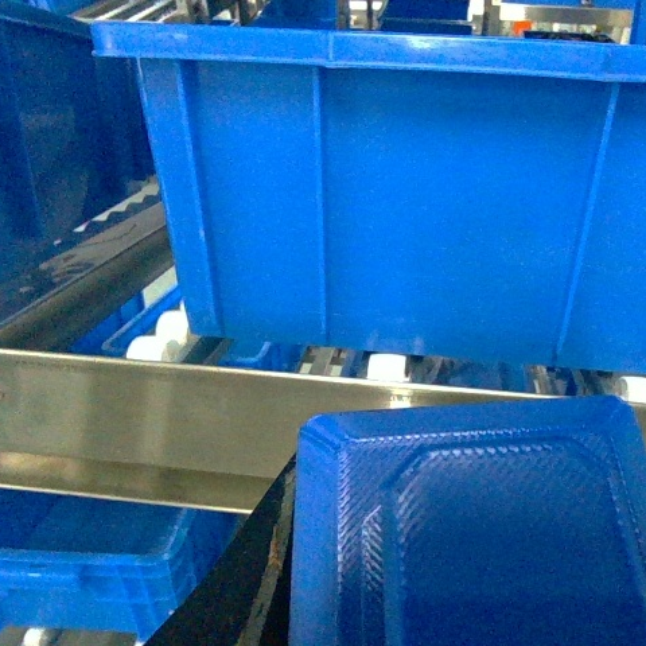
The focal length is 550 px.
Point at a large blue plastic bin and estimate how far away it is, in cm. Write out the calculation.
Pixel: (514, 201)
Endpoints: (440, 354), (458, 37)
Size in pixels = sqrt((458 - 440)^2 + (354 - 37)^2) = 318 px
True size: about 16.3 cm
Depth = focal length * true size / size in pixels = 550 * 16.3 / 318 = 28.2 cm
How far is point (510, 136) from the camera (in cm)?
25.7
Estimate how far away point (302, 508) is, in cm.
6.8
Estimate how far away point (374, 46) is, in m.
0.233
